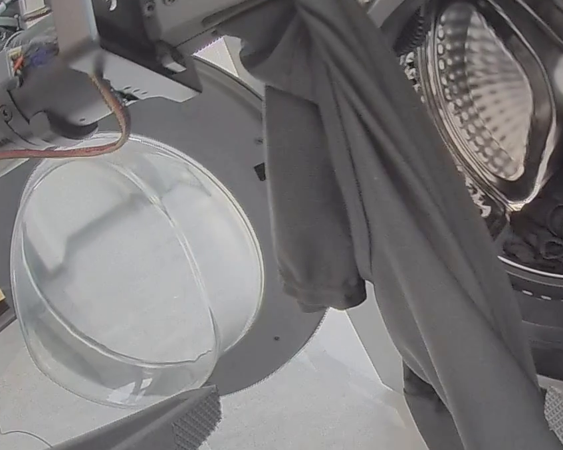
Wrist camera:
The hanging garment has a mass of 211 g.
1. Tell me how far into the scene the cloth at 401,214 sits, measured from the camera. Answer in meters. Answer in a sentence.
The depth at the cloth at 401,214 is 0.137 m.
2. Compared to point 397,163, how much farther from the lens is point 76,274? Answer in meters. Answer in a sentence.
The extra depth of point 76,274 over point 397,163 is 0.232 m.
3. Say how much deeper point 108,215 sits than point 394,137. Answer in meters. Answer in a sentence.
Point 108,215 sits deeper in the scene than point 394,137, by 0.196 m.
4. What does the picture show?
A dark garment hangs in front of an open front-loading washing machine with a round glass door, with robot parts visible at the edges.
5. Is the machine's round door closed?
No, the door is open.
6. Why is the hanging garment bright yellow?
It isn't yellow; the hanging garment is dark grey or black.
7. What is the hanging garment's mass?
211 g
